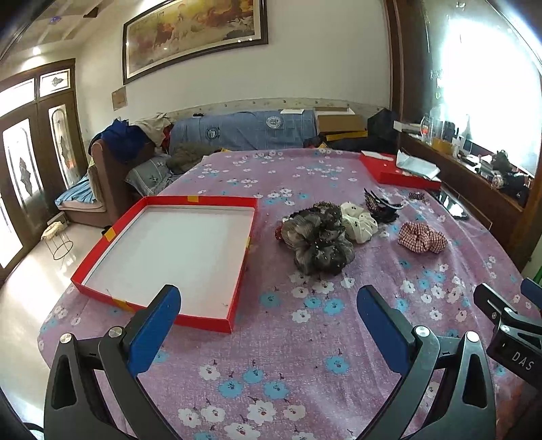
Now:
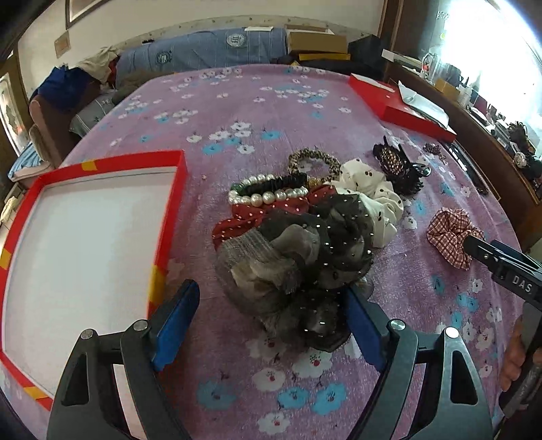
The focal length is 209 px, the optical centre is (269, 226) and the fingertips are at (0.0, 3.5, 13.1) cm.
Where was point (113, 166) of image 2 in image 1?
[211, 201]
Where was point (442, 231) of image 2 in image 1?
[406, 235]
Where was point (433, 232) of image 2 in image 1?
[401, 237]
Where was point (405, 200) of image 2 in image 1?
[383, 224]
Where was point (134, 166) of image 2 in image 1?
[226, 204]
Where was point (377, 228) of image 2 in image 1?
[355, 231]
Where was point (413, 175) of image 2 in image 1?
[389, 210]
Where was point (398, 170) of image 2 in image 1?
[375, 206]
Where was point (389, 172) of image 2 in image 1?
[372, 210]
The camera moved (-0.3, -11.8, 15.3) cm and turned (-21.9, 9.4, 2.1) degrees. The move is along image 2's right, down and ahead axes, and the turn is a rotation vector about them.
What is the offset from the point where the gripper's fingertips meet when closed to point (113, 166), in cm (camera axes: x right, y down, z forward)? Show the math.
In image 1: (211, 201)
Lens distortion: too large to triangulate
Depth ~ 18.3 cm
Right of the camera ~ -18.0 cm
Down from the camera ~ -6.9 cm
From the fingertips = (right, down, depth) - fingertips = (-18.0, -6.9, 18.3) - (0.0, 3.5, 13.1) = (-18.0, -10.4, 5.2) cm
Between the fingers? no
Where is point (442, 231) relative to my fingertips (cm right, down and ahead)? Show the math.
In image 1: (406, 235)
Lens distortion: noticeable, but triangulation still works here
Corrected for the turn = (406, 235) rotated by (21.9, -9.4, -2.1) degrees = (366, 151)
Disparity in y = 151 - 231 = -80 px
Pixels from centre = 151 - 226 = -75 px
Depth = (focal length * move down - pixels from centre * move ahead) / disparity = (209 * (-11.8) - (-75) * 15.3) / (-80) = (-2466.2 - (-1147.5)) / (-80) = -1318.7 / (-80) = 16.5 cm
Right of the camera ~ 18.5 cm
Down from the camera ~ 0.5 cm
From the fingertips = (right, down, depth) - fingertips = (18.5, 0.5, 16.5) - (0.0, 3.5, 13.1) = (18.5, -3.0, 3.4) cm
Between the fingers? no
